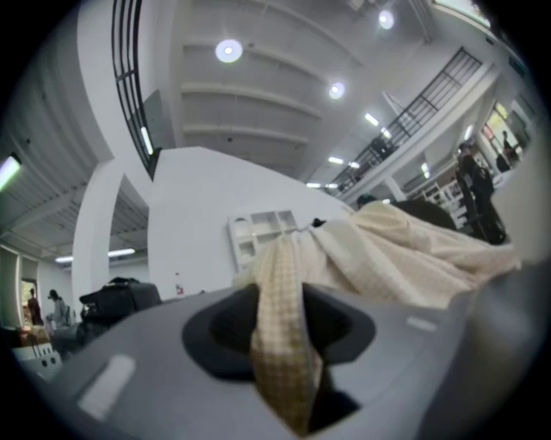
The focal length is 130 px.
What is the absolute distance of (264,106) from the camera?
384.0cm

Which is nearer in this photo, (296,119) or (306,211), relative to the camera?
(306,211)

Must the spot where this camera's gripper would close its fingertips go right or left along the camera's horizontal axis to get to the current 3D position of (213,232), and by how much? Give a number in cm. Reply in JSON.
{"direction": "left", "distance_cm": 85.8}

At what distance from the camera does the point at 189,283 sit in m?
1.28

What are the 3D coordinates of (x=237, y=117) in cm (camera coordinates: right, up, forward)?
(-141.7, 380.6, 388.9)

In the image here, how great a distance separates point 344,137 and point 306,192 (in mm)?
4492

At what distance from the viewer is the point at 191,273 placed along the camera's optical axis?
4.372 ft

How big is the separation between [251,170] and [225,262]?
69.22 inches

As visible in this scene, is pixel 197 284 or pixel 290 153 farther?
pixel 290 153

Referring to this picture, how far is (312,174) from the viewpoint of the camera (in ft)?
22.95

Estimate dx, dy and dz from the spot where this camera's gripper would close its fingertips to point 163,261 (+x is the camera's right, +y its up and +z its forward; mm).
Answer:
(-1391, -448, 1146)

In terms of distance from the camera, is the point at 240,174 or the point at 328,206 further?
the point at 328,206

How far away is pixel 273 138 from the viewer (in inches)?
201.93

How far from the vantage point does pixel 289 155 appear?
6175 millimetres

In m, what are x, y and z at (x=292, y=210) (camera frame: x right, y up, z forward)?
(0.258, 0.159, 2.031)

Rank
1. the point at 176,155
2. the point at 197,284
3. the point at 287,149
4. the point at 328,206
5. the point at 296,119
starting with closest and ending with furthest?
1. the point at 197,284
2. the point at 176,155
3. the point at 328,206
4. the point at 296,119
5. the point at 287,149

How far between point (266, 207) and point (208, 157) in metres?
1.49

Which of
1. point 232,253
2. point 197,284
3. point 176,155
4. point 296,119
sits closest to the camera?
point 197,284

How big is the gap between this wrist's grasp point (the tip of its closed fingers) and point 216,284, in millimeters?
1629

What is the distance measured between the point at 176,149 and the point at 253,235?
7.504ft

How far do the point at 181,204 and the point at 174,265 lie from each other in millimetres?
866

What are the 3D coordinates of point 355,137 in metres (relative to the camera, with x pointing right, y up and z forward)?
(3.862, 4.071, 5.032)

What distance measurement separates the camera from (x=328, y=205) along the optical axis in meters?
2.85

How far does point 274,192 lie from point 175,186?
1.68 meters

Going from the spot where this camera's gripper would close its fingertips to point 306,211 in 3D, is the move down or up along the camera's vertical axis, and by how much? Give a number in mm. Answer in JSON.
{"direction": "up", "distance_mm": 232}

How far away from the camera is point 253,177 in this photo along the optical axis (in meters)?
2.35

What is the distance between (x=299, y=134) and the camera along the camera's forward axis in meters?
5.32
